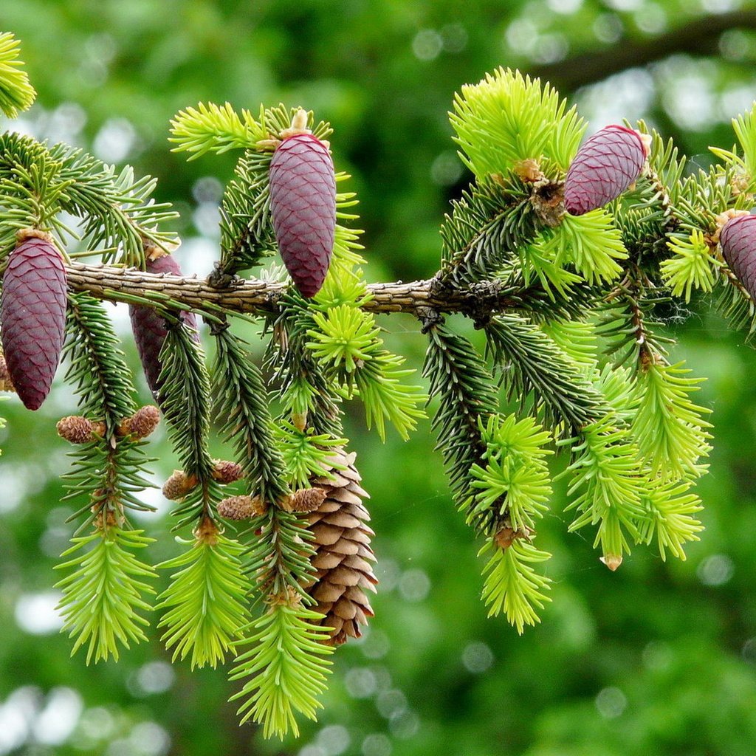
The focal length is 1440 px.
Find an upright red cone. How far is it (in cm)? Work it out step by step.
Position in the image: (303, 206)
Edges: (298, 112), (309, 296)
Size in the image = sqrt((309 - 298)**2 + (296 - 112)**2) = 184 px
Actual size ~ 6.8 cm
Distance = focal length * actual size / size in the image = 1440 * 6.8 / 184 = 53.2 cm
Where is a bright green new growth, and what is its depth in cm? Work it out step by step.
Position in the image: (105, 592)
Edges: (97, 660), (113, 527)
Size in the image = sqrt((113 - 97)**2 + (660 - 527)**2) = 134 px
Actual size ~ 5.6 cm
Distance = focal length * actual size / size in the image = 1440 * 5.6 / 134 = 60.2 cm
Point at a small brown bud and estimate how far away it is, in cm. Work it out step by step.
Position in the image: (242, 507)
Edges: (218, 509), (266, 506)
Size in the image = sqrt((266 - 218)**2 + (509 - 506)**2) = 48 px
Actual size ~ 2.0 cm
Distance = focal length * actual size / size in the image = 1440 * 2.0 / 48 = 60.0 cm
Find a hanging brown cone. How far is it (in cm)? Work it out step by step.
Position in the image: (342, 551)
Edges: (339, 449), (342, 641)
Size in the image = sqrt((342 - 339)**2 + (641 - 449)**2) = 192 px
Actual size ~ 8.1 cm
Distance = focal length * actual size / size in the image = 1440 * 8.1 / 192 = 60.8 cm
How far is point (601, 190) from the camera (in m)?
0.53
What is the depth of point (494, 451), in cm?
57.7
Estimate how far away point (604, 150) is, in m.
0.54
